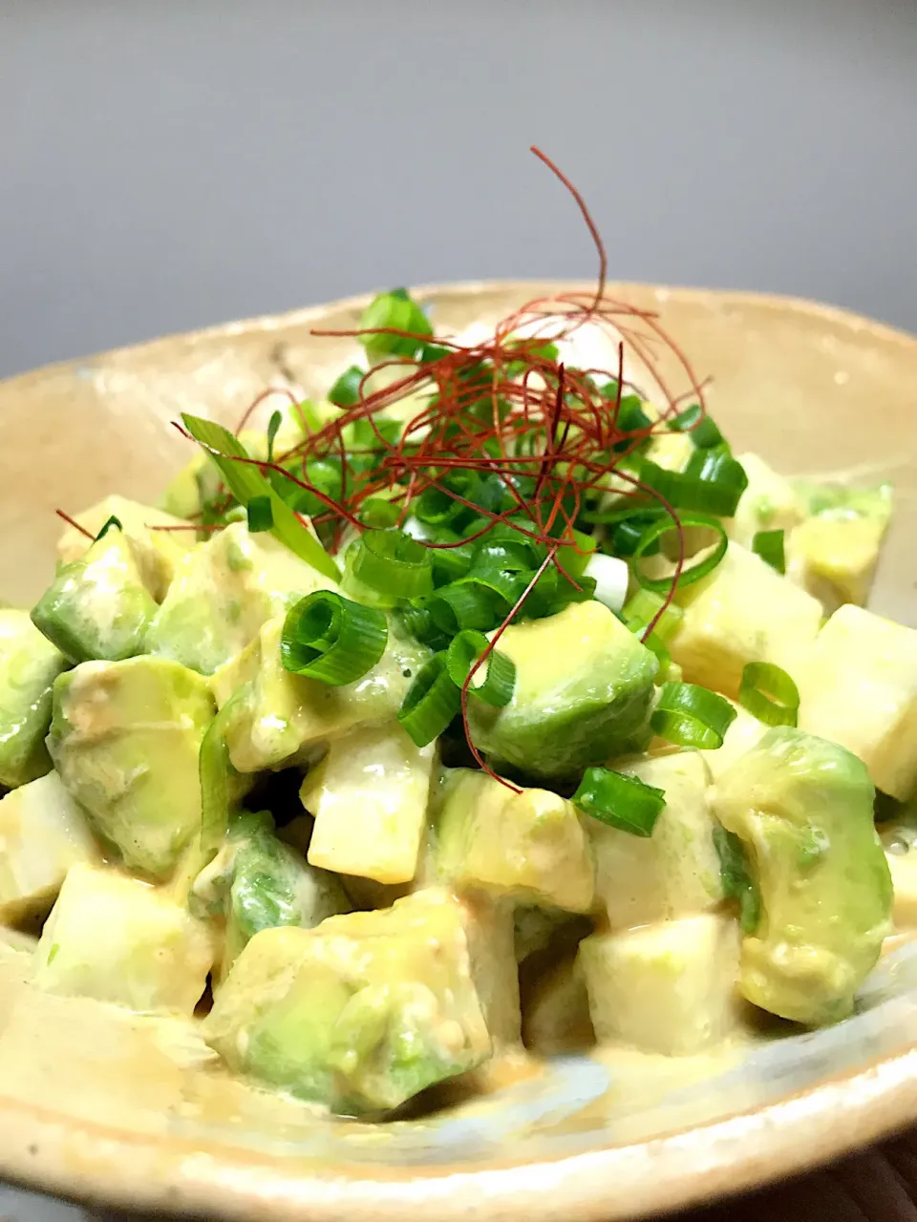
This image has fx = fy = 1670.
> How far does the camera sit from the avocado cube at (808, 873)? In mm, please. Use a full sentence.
From the lens, the avocado cube at (808, 873) is about 145 millimetres away.
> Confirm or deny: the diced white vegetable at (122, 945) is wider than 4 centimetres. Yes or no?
no
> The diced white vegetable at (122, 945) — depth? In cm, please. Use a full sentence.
In this image, the depth of the diced white vegetable at (122, 945) is roughly 15.3 centimetres.
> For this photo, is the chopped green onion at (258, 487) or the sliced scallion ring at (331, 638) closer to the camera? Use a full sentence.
When the chopped green onion at (258, 487) and the sliced scallion ring at (331, 638) are compared by distance to the camera, the closer is the sliced scallion ring.
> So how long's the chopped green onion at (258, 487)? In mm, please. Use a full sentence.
Measured end to end, the chopped green onion at (258, 487) is approximately 24 millimetres.
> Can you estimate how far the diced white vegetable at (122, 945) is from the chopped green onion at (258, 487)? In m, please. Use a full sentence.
From the chopped green onion at (258, 487) to the diced white vegetable at (122, 945) it is 0.052 metres.
